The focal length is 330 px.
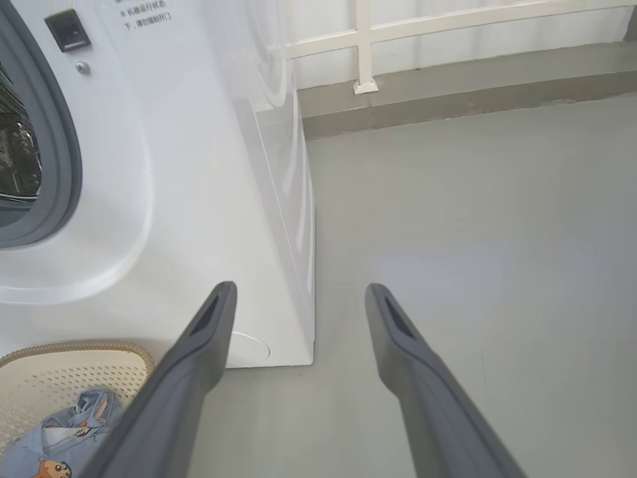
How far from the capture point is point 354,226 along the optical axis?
2.148ft

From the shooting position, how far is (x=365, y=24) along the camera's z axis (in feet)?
2.699

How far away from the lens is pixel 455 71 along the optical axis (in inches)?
37.15

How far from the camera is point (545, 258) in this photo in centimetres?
53.9

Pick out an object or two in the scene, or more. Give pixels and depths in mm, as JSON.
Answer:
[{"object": "low grey curb", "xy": [496, 85], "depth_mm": 848}, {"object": "white railing post", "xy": [361, 40], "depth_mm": 845}]

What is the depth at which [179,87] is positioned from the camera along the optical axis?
7.65 inches

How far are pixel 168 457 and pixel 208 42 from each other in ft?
0.662

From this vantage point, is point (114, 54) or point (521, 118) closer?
point (114, 54)

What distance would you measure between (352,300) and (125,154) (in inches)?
15.58

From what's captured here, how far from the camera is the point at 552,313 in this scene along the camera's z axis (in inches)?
18.54

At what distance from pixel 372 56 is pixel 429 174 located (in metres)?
0.438

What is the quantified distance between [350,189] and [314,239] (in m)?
0.182

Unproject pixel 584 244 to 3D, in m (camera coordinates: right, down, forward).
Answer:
(0.430, 0.009, 0.546)

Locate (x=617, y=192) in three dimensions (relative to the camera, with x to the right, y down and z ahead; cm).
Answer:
(55.2, -8.7, 62.0)

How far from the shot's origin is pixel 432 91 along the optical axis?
2.878ft

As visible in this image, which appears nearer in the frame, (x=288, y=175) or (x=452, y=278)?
(x=288, y=175)

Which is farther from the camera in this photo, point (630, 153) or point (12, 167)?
point (630, 153)

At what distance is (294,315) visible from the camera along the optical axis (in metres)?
0.361
